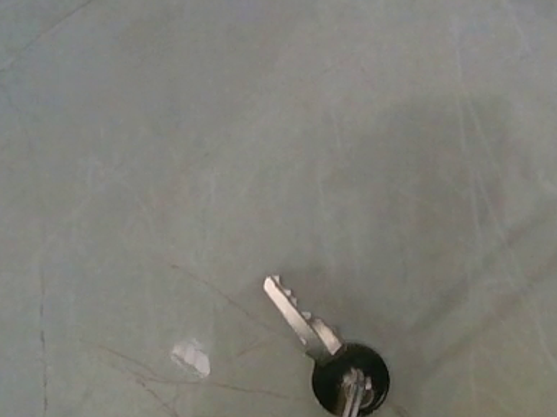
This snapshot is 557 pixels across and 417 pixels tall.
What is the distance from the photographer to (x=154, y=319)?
10.8cm

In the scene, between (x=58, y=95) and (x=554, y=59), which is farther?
(x=58, y=95)

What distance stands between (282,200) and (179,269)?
2.4 centimetres

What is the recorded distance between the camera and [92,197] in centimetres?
10.9

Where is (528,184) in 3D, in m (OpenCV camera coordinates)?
(0.041, -0.004, 0.091)

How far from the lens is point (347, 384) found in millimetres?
99

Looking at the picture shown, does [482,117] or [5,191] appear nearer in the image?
[482,117]

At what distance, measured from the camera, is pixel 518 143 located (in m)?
0.091

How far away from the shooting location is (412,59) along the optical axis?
94 mm

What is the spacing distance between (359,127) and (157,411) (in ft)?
0.219

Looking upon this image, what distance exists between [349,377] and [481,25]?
6.4 cm

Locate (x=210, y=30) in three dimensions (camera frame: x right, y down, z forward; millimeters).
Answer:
(-11, -31, 101)

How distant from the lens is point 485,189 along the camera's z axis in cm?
9.2

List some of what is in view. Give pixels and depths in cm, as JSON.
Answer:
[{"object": "table", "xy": [84, 122], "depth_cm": 10.9}]

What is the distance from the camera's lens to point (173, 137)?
0.343 ft

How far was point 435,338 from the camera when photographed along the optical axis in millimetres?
96

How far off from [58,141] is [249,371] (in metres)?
0.056
